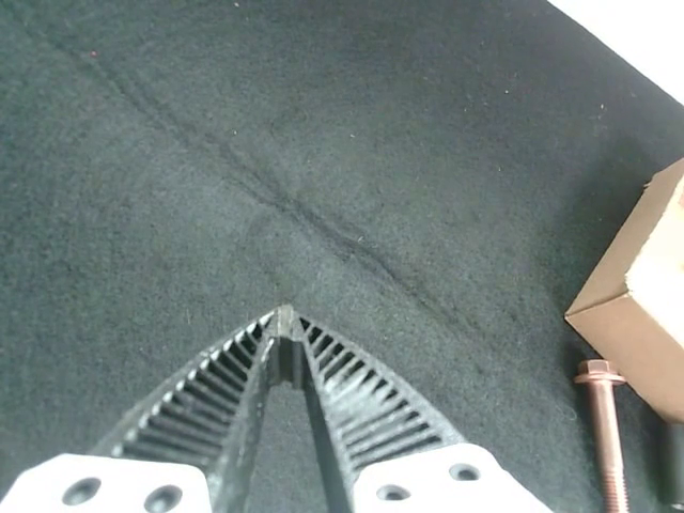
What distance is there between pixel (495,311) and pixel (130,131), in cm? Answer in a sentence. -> Pixel (495,311) and pixel (130,131) are 17.2 cm apart.
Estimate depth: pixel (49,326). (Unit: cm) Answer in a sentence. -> From where the picture was taken, pixel (49,326) is about 15.7 cm away.
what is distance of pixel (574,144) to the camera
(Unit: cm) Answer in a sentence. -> The range from the camera to pixel (574,144) is 28.8 cm.
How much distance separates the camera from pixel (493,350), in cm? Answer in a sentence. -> From the lens, pixel (493,350) is about 20.8 cm away.
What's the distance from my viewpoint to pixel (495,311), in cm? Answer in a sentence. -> Relative to the camera, pixel (495,311) sits at a depth of 21.7 cm.
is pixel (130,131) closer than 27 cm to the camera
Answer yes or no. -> yes
